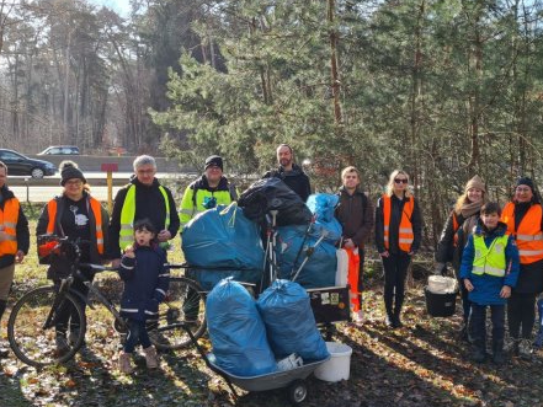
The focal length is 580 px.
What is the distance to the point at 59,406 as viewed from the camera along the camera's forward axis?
180 inches

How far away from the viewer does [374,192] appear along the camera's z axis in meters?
9.13

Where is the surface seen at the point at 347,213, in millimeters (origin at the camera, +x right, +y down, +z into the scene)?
(838, 107, 6278)

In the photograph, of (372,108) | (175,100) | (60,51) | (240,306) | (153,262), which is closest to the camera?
(240,306)

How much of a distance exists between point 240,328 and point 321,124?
4516 millimetres

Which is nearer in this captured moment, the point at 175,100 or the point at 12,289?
the point at 12,289

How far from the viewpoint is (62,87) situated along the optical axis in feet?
160

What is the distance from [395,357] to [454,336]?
985 mm

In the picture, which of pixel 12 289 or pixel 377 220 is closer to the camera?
pixel 377 220

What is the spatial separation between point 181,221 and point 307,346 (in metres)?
2.15

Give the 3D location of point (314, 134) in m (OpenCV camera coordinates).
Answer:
(0.61, -0.97, 8.08)

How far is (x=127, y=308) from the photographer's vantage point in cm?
494

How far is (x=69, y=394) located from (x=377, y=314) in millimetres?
3738

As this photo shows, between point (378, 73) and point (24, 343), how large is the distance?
5.55 metres

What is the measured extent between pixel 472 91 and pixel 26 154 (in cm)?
3917

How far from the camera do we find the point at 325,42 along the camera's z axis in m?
8.16

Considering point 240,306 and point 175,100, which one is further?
point 175,100

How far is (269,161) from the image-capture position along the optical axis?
9.28 metres

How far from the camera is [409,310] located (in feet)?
23.4

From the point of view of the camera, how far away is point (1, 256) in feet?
17.3

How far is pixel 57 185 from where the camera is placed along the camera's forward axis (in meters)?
23.7

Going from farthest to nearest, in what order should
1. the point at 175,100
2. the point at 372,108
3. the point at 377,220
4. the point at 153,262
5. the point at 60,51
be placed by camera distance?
the point at 60,51 → the point at 175,100 → the point at 372,108 → the point at 377,220 → the point at 153,262

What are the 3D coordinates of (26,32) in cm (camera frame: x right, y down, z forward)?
(-488, -342, 1168)
